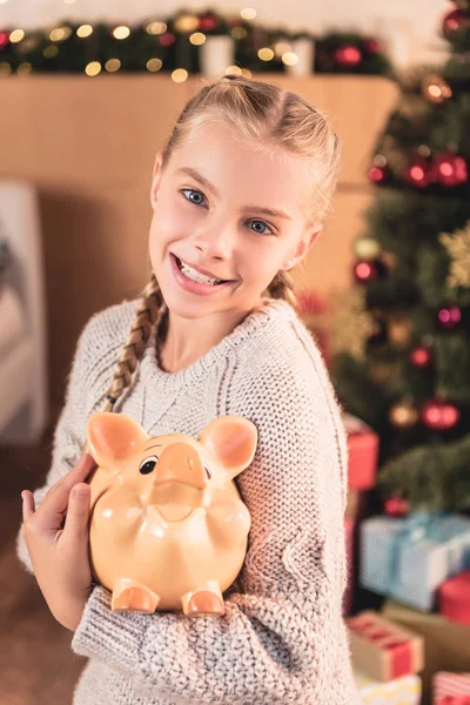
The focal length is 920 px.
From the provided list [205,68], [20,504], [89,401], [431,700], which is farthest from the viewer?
[205,68]

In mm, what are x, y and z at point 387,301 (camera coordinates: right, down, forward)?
(379, -127, 2297)

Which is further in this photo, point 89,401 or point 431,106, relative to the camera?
point 431,106

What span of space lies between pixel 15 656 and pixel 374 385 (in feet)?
3.59

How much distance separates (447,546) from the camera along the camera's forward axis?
6.75ft

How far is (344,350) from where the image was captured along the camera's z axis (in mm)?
2426

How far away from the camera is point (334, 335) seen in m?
2.54

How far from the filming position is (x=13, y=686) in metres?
2.03

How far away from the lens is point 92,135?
3.50m

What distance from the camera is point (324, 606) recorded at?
0.88m

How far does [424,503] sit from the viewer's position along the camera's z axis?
217 centimetres

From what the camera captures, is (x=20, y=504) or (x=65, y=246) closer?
(x=20, y=504)

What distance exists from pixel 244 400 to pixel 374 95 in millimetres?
2724

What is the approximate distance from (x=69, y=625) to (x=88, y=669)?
210mm

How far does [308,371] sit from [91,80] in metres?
2.75

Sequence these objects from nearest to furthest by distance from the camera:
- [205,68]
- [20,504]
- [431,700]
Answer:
[431,700] < [20,504] < [205,68]

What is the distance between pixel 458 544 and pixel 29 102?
237 centimetres

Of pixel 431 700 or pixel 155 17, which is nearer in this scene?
pixel 431 700

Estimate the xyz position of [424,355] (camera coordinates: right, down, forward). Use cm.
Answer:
(45, 1, 220)

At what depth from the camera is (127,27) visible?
11.5 ft

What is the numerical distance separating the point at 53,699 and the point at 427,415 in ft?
3.45

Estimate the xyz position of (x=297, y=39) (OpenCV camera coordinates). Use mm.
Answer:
(237, -1182, 3480)

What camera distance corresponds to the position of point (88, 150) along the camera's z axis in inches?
139
